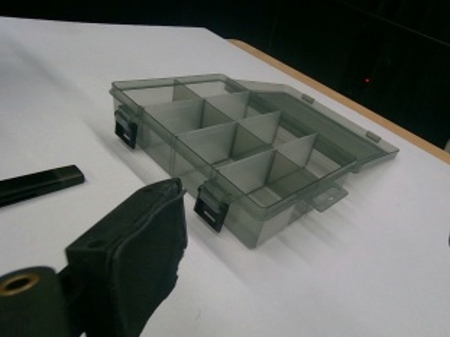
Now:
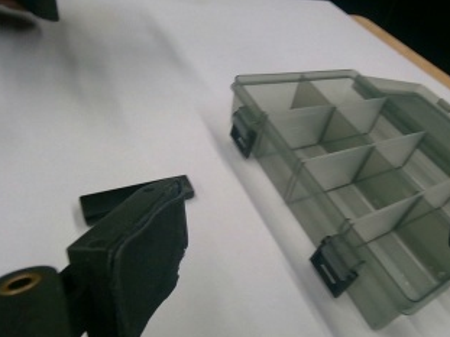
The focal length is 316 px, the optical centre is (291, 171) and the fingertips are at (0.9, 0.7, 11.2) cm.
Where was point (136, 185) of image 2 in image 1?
[21, 177]
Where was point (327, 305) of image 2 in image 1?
[212, 240]
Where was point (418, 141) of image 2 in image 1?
[278, 119]
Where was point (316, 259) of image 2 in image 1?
[199, 208]
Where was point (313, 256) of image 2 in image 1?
[196, 206]
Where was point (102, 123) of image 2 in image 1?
out of view
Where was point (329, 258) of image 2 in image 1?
[205, 200]
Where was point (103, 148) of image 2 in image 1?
out of view
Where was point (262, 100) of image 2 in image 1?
[141, 100]
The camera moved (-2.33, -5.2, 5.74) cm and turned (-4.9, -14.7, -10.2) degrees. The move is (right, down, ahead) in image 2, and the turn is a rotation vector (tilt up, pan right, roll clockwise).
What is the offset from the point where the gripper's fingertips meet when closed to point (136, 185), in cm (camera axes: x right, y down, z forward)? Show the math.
Match in image 1: (21, 177)
Lens distortion: small
Without the rotation = (21, 177) rotated by (4.9, 14.7, 10.2) degrees = (141, 117)
Parallax in y = 117 - 185 = -68 px
Pixels from centre = 117 - 171 = -54 px
Depth = (focal length * move down - pixels from centre * move ahead) / parallax = (316 * (-5.2) - (-54) * 5.74) / (-68) = (-1643.2 - (-309.96)) / (-68) = -1333.24 / (-68) = 19.6 cm
Right of the camera = (x - centre x) * depth / focal length = (136 - 291) * 19.6 / 316 = -9.6 cm
Down from the camera = (y - centre y) * depth / focal length = (185 - 171) * 19.6 / 316 = 0.9 cm
From the fingertips = (right, down, depth) - fingertips = (-9.6, 0.9, 19.6) - (0.9, 0.7, 11.2) = (-10.5, 0.2, 8.4) cm
Between the fingers? no
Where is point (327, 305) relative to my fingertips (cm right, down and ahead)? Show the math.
Match in image 1: (212, 240)
Lens distortion: small
Without the rotation = (212, 240) rotated by (4.9, 14.7, 10.2) degrees = (287, 203)
Parallax in y = 203 - 305 = -102 px
Pixels from centre = 203 - 171 = 32 px
Depth = (focal length * move down - pixels from centre * move ahead) / parallax = (316 * (-5.2) - 32 * 5.74) / (-102) = (-1643.2 - 183.68) / (-102) = -1826.88 / (-102) = 17.9 cm
Right of the camera = (x - centre x) * depth / focal length = (327 - 291) * 17.9 / 316 = 2.0 cm
Down from the camera = (y - centre y) * depth / focal length = (305 - 171) * 17.9 / 316 = 7.6 cm
From the fingertips = (right, down, depth) - fingertips = (2.0, 7.6, 17.9) - (0.9, 0.7, 11.2) = (1.1, 6.9, 6.7) cm
Between the fingers? no
